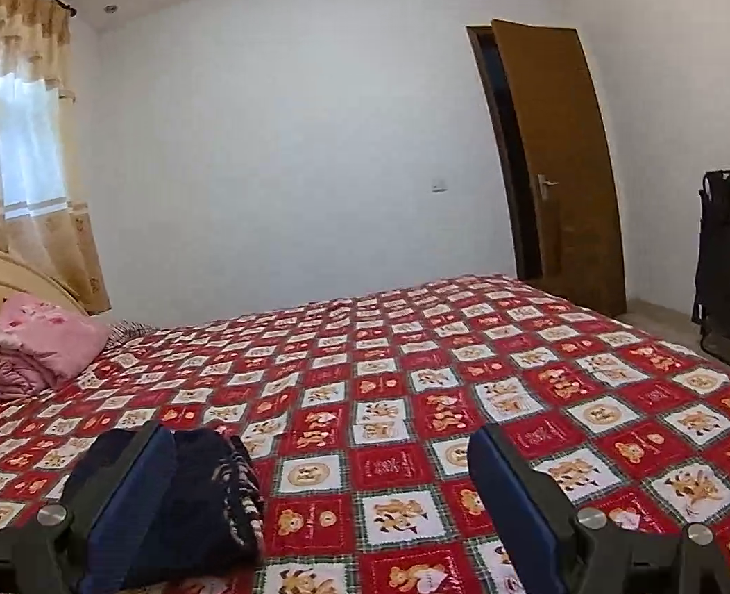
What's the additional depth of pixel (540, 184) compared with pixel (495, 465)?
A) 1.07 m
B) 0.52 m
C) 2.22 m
C)
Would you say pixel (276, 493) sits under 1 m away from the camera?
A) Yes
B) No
A)
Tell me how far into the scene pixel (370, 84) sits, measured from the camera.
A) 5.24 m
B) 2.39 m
B)
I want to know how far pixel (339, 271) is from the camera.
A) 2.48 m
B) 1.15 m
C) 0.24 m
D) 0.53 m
A)
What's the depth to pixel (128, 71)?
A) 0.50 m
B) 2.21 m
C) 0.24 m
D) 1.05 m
B)
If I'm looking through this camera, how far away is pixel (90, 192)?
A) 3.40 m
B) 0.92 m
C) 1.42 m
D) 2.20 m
D)
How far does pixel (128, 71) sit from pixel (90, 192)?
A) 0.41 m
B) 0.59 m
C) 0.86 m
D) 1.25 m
C)
